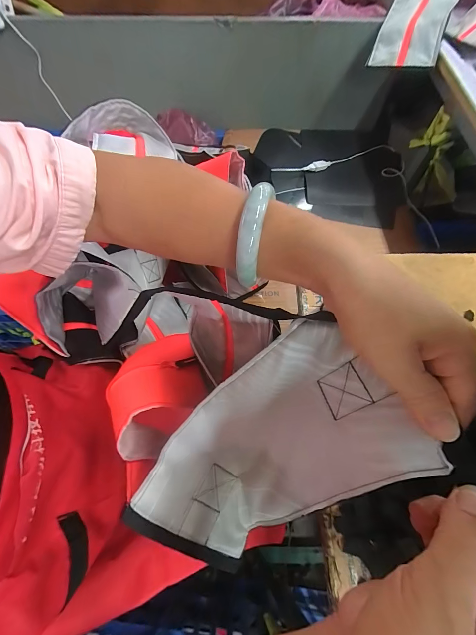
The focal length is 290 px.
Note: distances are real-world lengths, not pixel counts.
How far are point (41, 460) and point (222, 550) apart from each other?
0.709 ft

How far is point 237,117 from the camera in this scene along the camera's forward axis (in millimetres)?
1050

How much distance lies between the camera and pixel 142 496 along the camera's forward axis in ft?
0.792

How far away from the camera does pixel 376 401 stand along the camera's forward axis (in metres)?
0.200

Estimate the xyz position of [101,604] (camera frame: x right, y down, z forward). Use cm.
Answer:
(-16.4, 34.6, 34.4)

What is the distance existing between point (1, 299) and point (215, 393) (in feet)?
1.011

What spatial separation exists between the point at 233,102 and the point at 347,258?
1.082m

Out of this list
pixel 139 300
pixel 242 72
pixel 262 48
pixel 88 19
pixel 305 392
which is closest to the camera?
pixel 305 392

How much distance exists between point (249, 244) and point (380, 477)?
0.168m

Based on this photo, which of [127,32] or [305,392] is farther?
[127,32]

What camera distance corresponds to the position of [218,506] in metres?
0.278

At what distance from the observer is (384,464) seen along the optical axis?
0.176 meters

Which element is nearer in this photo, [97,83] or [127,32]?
[127,32]

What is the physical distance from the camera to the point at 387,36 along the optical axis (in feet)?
2.124

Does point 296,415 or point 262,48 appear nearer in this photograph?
point 296,415

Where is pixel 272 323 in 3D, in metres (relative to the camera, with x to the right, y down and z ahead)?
(0.030, 0.005, 0.249)

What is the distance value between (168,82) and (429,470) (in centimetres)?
112.4

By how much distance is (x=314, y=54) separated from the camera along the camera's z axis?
78.6cm

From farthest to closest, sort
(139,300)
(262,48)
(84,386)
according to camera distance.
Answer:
(262,48)
(84,386)
(139,300)

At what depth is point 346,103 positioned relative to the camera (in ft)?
2.629

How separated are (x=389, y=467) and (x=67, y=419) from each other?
399 mm

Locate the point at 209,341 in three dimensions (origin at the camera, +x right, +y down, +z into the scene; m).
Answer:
(-0.035, 0.030, 0.356)

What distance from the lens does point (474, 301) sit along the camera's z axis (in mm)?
337
